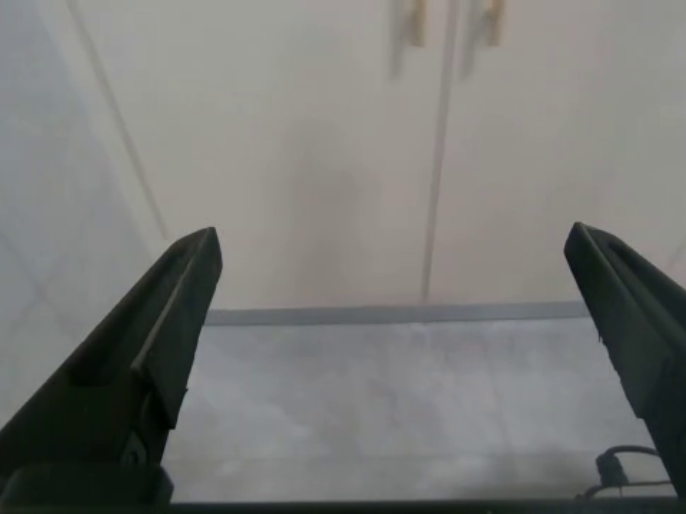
- the point at (368, 49) observed depth: 20.8 inches.
- the double cabinet doors at pixel (442, 129) observed depth: 23.5 inches.
- the point at (619, 122) observed depth: 23.3 inches.
- the point at (235, 50) observed depth: 20.8 inches.
- the point at (485, 453) observed depth: 28.5 inches.
- the point at (286, 259) observed depth: 29.2 inches.
